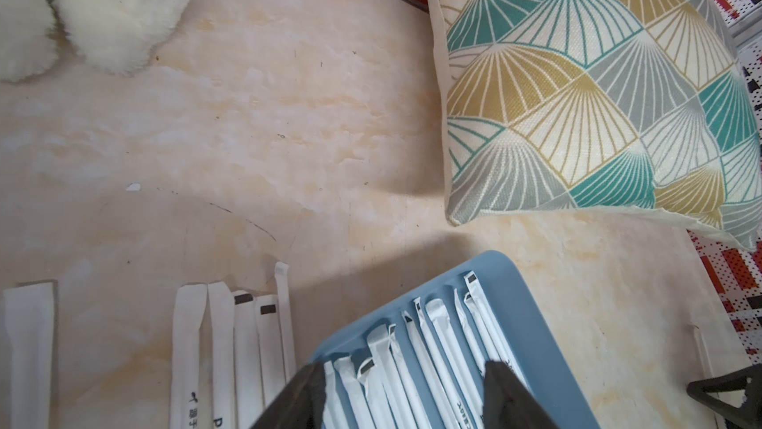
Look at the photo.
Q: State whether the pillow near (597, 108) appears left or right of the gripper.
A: I'm going with right.
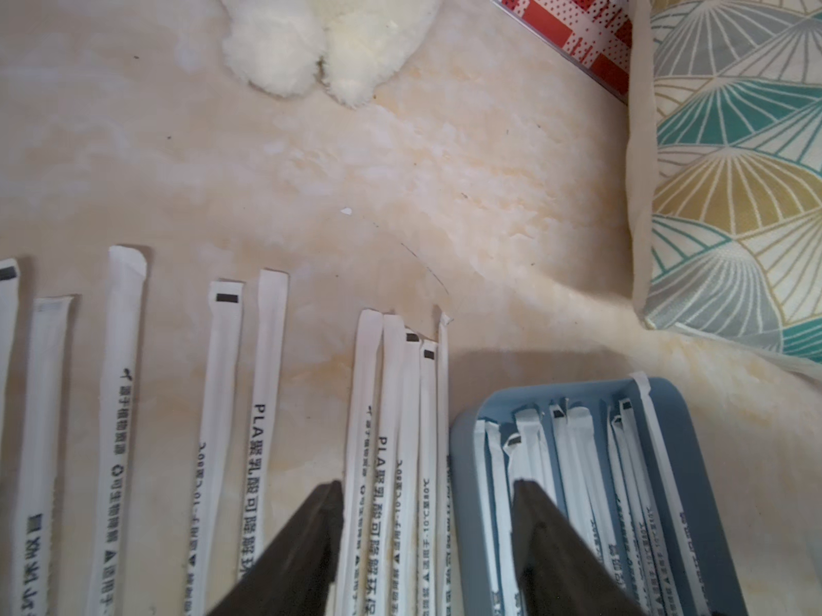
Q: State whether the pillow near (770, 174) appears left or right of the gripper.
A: I'm going with right.
